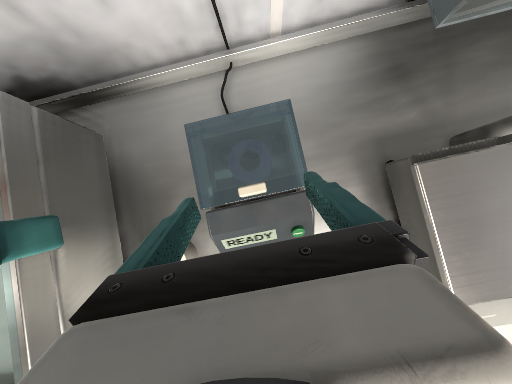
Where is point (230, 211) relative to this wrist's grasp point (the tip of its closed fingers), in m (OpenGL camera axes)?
(-0.035, -0.027, -0.114)

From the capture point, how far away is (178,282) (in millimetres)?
66

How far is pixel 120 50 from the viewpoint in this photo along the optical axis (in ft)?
1.208

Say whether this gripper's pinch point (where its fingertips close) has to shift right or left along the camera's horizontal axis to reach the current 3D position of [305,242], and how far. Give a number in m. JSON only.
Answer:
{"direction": "right", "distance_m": 0.024}

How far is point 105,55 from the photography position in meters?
0.372

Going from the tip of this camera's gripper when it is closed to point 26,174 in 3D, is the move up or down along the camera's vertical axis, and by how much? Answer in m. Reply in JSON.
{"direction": "up", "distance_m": 0.030}

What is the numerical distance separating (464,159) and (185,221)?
419 mm

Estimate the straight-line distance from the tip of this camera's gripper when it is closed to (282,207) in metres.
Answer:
0.120

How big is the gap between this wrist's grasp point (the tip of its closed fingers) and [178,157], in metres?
0.320

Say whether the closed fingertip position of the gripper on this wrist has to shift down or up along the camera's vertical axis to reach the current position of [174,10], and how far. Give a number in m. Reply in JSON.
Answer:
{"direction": "up", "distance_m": 0.309}

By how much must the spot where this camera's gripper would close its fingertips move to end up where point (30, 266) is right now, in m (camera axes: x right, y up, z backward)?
(-0.305, -0.099, -0.076)

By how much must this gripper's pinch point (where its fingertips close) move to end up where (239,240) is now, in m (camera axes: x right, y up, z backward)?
(-0.022, -0.076, -0.128)

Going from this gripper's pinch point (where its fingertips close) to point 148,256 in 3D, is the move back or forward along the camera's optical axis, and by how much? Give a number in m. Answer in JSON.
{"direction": "back", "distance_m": 0.080}

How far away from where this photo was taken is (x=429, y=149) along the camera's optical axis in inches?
15.91

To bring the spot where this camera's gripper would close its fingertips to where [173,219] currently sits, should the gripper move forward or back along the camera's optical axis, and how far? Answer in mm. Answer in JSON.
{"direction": "back", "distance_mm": 42}

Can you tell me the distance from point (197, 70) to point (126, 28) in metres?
0.135

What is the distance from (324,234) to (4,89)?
26.85 inches

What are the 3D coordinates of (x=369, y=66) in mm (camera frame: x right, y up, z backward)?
(252, 279, -423)

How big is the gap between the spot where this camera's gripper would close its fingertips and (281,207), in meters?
0.119

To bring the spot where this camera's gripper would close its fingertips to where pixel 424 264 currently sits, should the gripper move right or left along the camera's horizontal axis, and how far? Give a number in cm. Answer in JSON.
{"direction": "right", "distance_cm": 6.6}
